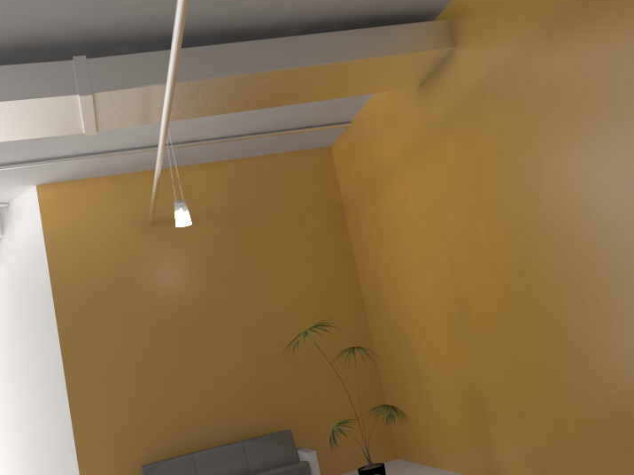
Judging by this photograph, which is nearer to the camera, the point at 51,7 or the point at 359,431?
the point at 51,7

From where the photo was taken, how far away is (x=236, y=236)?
35.6 ft

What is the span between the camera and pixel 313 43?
6.86 metres

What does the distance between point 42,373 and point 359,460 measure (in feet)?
14.2

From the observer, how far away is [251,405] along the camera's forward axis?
10477 millimetres

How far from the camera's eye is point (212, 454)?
32.4 feet

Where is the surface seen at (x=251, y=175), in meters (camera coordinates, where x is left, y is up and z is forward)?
(0.92, 0.87, 11.06)

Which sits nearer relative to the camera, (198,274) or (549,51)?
(549,51)

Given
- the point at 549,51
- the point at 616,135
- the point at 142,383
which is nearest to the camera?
the point at 616,135

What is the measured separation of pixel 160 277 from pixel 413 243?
11.7 feet

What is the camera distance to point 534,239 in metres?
6.41

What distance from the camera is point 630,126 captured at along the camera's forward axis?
5014 mm

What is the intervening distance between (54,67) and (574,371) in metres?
4.77

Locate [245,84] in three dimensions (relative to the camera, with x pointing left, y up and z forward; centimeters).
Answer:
(63, 135, 691)

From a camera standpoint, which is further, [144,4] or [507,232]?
[507,232]

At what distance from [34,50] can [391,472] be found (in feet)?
21.1

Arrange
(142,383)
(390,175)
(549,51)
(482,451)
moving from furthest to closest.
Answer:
(142,383) > (390,175) > (482,451) > (549,51)

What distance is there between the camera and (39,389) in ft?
34.5

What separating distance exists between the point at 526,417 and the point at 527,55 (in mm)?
3229

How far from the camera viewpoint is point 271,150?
11.0 m

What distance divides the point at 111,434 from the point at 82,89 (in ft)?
17.2

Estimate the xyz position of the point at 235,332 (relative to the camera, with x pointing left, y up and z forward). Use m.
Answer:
(1.09, -1.26, 10.60)

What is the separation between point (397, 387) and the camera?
1033cm
